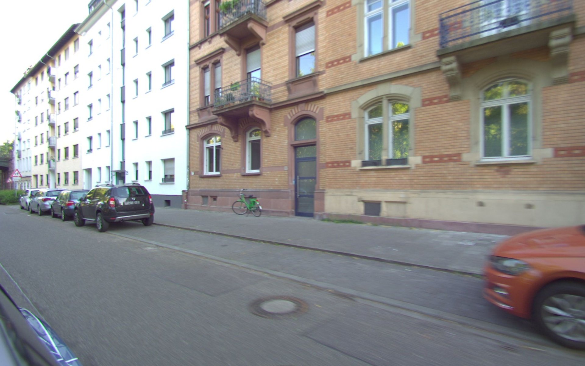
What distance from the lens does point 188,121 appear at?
17.5 metres

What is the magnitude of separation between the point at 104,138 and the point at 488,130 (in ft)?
90.6

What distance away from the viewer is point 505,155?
7894 millimetres

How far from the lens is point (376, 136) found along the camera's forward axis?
10757mm

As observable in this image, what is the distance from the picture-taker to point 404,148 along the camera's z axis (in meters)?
10.1

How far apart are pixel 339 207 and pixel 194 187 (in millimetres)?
9488

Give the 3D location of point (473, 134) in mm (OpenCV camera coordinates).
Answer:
(4981, -1241, 8168)

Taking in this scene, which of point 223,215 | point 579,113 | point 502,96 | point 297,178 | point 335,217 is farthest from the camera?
point 223,215

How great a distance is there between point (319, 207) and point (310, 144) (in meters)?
2.43

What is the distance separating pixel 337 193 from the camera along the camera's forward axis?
10.8 m

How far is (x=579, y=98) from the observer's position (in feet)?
22.3

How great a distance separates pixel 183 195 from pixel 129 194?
22.2ft

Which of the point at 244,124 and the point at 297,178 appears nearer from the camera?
the point at 297,178

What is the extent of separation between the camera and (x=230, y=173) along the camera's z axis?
15.0 m

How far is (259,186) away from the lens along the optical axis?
44.6 ft

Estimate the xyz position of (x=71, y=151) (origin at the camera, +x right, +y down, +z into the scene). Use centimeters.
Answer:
(-2332, -323, 3269)

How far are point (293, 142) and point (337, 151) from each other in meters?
2.10

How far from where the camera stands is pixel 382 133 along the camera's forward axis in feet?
34.8

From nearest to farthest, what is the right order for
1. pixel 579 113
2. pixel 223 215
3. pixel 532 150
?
pixel 579 113 < pixel 532 150 < pixel 223 215

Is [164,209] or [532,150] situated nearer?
[532,150]

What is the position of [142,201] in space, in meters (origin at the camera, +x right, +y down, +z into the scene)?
(-5.33, 0.71, 11.13)

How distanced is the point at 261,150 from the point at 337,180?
13.6ft

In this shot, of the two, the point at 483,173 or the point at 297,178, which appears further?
the point at 297,178
